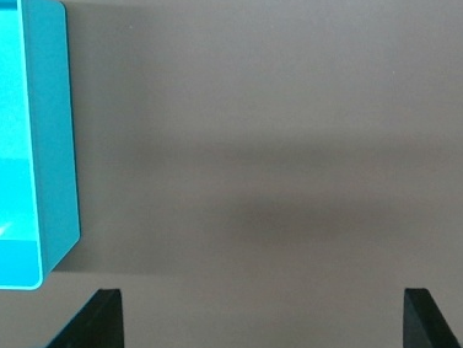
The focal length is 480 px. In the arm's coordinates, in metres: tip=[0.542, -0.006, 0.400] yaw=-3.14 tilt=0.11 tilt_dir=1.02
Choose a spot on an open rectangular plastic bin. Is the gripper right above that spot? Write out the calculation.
Open rectangular plastic bin: at (48, 137)
Spot straight below the gripper: (306, 105)
Error right in the picture ≈ -0.280 m
Error up in the picture ≈ -0.022 m
Picture right, in the arm's axes = (cos(yaw), sin(yaw)) = (cos(-3.14), sin(-3.14)) = (-1.000, -0.002)
Picture up, in the arm's axes = (-sin(yaw), cos(yaw)) = (0.002, -1.000)
Move = error right × picture right + error up × picture up = -0.280 × (-1.000, -0.002) + (-0.022) × (0.002, -1.000) = (0.280, 0.023) m
New position = tip + move = (0.542, -0.006) + (0.280, 0.023) = (0.822, 0.017) m
Distance to move = √(0.280² + 0.023²) = 0.281 m
Lined up (within 0.02 m)? 0.281 ≥ 0.02, so no
